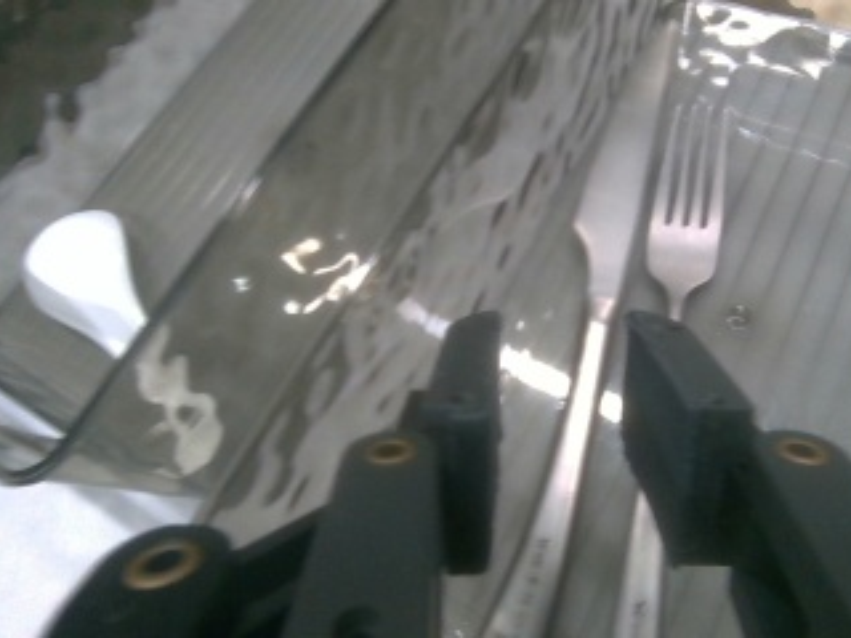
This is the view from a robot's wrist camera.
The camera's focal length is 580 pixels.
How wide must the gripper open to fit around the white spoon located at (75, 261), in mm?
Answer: 39 millimeters
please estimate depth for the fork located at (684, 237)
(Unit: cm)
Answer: 19.7 centimeters
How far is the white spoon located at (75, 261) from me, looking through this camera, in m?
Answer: 0.213 meters
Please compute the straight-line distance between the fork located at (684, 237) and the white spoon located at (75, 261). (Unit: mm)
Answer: 222 millimeters
